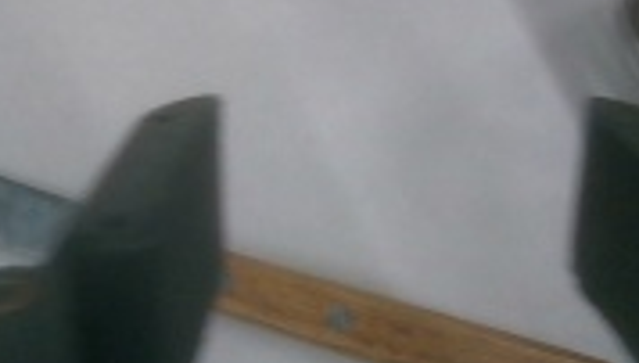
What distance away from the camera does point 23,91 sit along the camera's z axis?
0.625 feet

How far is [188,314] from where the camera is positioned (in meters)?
0.080

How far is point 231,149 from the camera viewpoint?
0.622 feet

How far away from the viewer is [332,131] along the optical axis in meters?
0.190

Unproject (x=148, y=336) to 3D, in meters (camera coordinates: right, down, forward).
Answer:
(-0.015, 0.013, 0.071)

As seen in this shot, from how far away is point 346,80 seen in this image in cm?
19.2

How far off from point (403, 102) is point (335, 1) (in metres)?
0.031

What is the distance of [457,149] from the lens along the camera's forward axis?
0.625 feet

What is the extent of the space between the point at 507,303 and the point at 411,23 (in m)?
0.072

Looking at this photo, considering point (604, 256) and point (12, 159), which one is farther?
point (12, 159)

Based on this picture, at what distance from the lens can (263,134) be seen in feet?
0.624

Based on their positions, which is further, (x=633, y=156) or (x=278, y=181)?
(x=278, y=181)

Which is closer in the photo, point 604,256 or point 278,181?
point 604,256

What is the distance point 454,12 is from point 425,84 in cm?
2.1

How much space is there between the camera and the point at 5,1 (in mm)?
193

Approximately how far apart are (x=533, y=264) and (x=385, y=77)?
0.187ft

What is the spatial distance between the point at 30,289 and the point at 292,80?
0.130 m

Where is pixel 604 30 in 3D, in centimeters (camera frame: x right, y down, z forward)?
(7.3, -3.9, 19.5)

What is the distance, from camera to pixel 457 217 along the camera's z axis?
7.41 inches

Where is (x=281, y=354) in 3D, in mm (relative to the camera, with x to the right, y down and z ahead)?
(-9, 39, 184)
